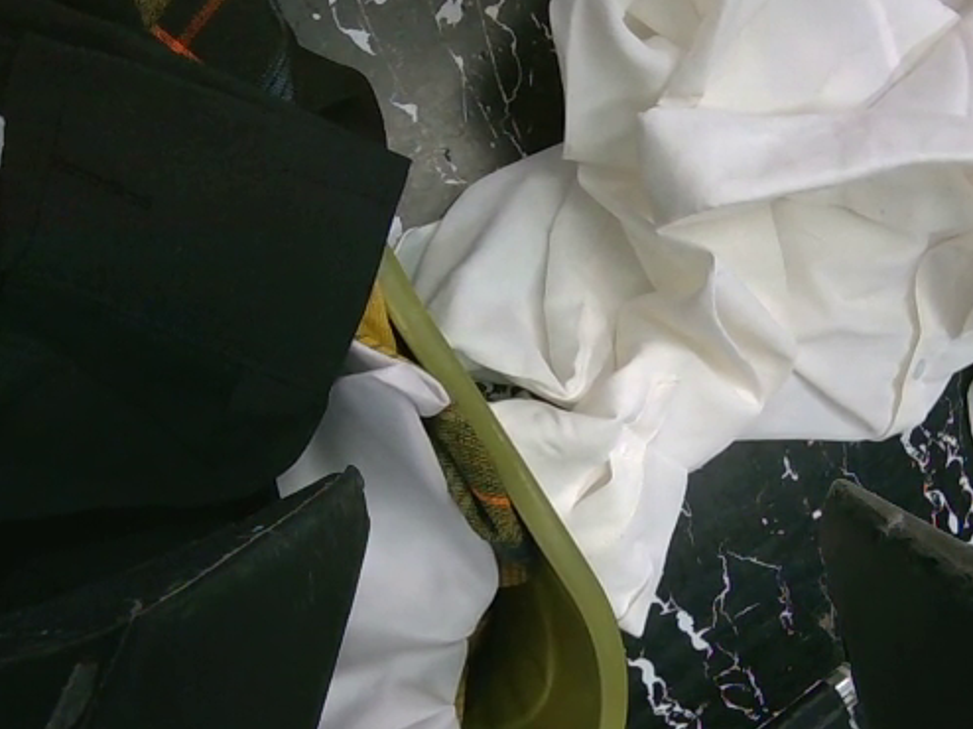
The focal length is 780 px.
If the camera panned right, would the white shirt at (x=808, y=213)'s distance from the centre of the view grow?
no
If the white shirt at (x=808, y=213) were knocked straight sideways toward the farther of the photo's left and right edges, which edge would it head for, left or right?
left
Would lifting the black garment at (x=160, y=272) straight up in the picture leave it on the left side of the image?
yes
